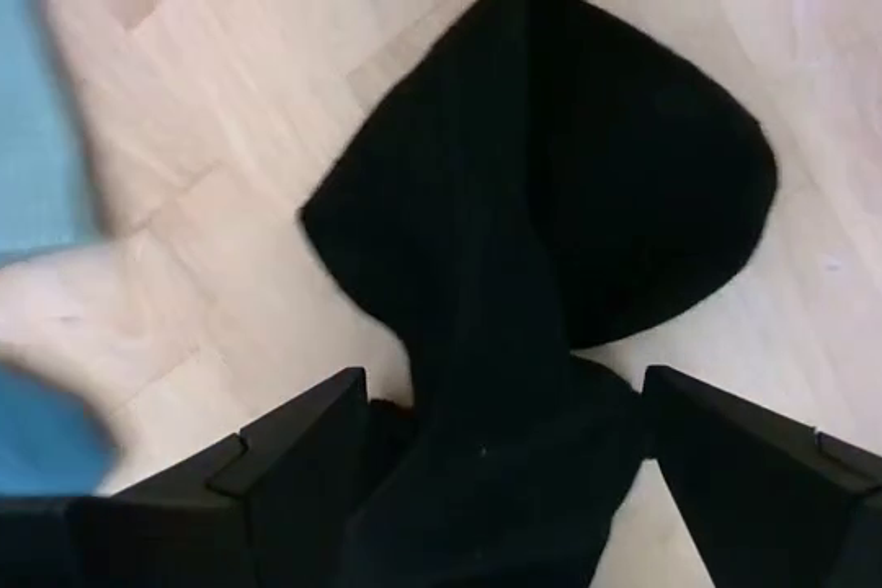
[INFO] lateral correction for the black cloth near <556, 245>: 0.02 metres to the right
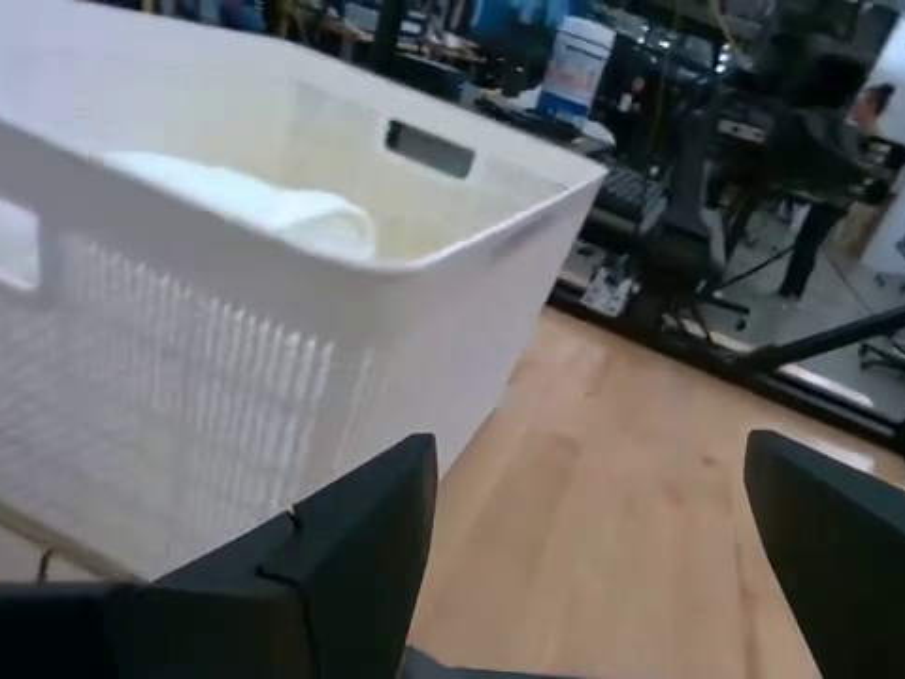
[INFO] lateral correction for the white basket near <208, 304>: 0.10 metres to the left
